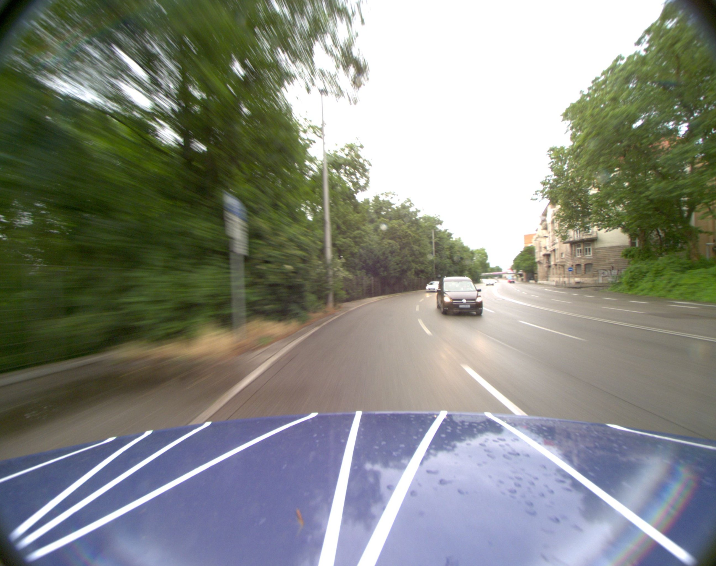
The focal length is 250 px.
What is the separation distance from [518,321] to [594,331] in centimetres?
244

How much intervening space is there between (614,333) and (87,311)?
47.8 feet

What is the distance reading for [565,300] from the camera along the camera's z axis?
1908cm

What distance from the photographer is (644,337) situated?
7164 millimetres

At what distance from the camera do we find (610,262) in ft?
134

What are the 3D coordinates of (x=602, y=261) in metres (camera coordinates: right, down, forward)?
(39.92, -4.00, 41.37)

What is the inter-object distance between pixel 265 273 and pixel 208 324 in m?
2.00

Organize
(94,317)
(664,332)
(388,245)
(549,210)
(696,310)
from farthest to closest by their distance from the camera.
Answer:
(549,210) → (388,245) → (696,310) → (664,332) → (94,317)

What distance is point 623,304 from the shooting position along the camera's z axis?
15.7 meters

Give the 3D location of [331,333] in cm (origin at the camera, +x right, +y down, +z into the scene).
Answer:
(-92, 160, 838)

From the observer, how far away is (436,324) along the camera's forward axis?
987 cm

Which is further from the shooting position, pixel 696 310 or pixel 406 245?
pixel 406 245

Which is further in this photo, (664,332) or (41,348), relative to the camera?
(664,332)

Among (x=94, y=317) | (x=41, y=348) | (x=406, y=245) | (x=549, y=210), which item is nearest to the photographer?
(x=41, y=348)

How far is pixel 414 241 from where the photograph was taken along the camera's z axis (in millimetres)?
39842

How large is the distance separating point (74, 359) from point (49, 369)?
1.14m

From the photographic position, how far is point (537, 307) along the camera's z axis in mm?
15216

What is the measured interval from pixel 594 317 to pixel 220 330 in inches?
579

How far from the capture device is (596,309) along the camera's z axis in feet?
44.4

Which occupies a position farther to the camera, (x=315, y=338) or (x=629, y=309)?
(x=629, y=309)

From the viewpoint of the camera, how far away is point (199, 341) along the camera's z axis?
572 centimetres

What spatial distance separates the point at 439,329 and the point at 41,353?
10.2m

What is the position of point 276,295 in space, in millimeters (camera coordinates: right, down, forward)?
(-2450, 295, 7404)
